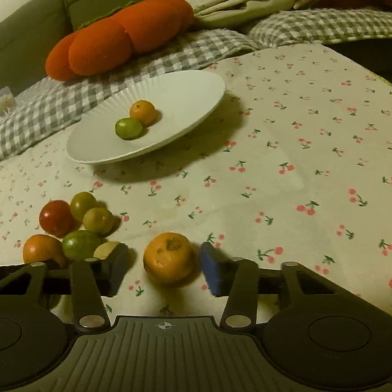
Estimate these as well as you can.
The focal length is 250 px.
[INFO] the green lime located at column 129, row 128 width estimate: 3.8 cm
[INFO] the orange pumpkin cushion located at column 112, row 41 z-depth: 38.7 cm
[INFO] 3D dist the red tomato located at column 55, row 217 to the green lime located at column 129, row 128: 14.6 cm
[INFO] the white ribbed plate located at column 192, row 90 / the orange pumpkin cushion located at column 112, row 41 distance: 20.3 cm
